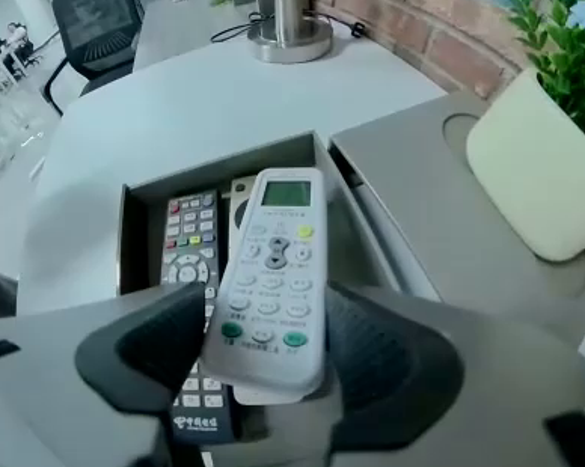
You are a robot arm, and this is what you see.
camera to the white plastic remote control at column 269, row 277 distance pls
[A] 0.104 metres
[B] 0.182 metres
[C] 0.316 metres
[D] 0.060 metres
[A] 0.104 metres
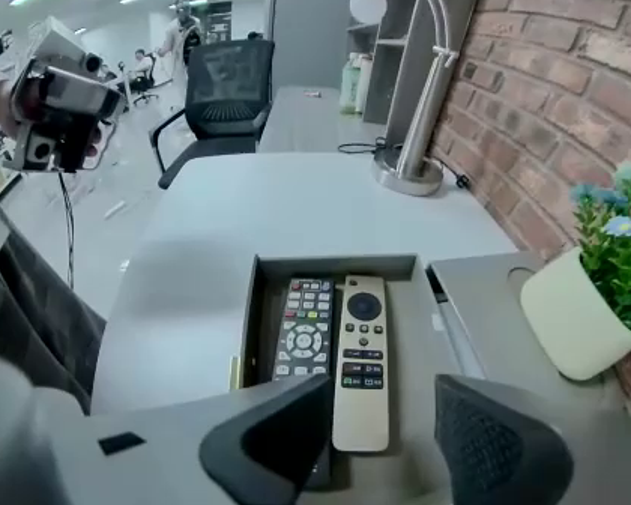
camera to the table at column 196, row 230 distance pls
[A] 0.690 metres
[B] 0.074 metres
[C] 0.156 metres
[D] 0.328 metres
[D] 0.328 metres
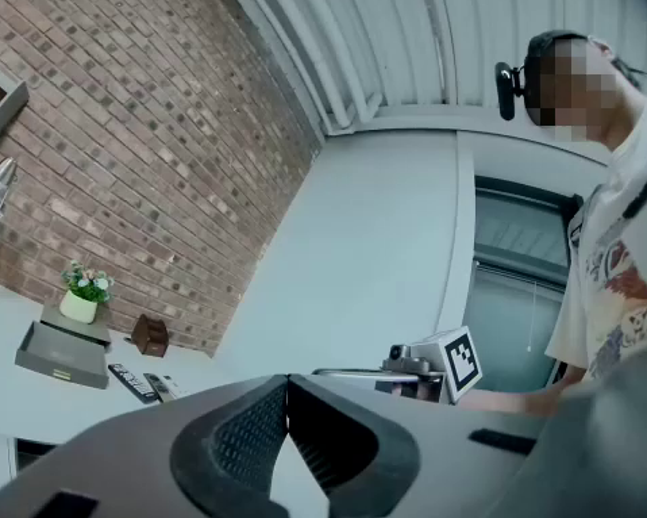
camera to pixel column 228, row 369 distance pls
[A] 1.738 metres
[B] 0.955 metres
[B] 0.955 metres
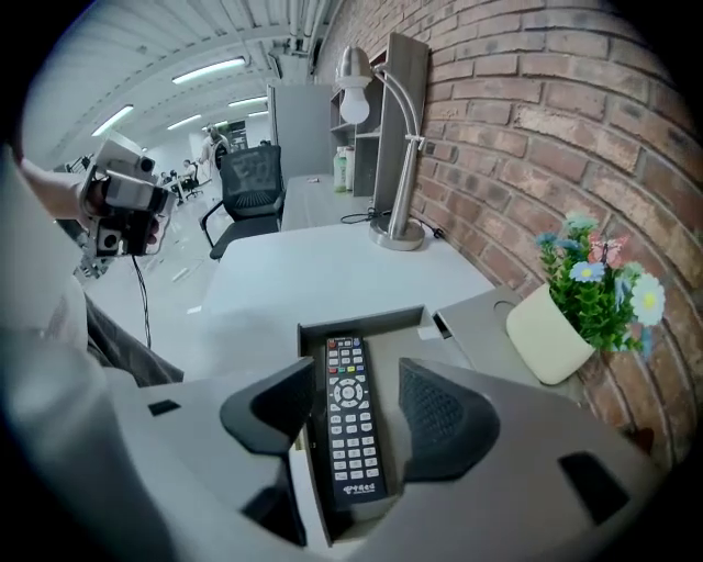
camera to pixel column 369, row 371 distance pls
[A] 0.092 metres
[B] 0.194 metres
[C] 0.134 metres
[B] 0.194 metres
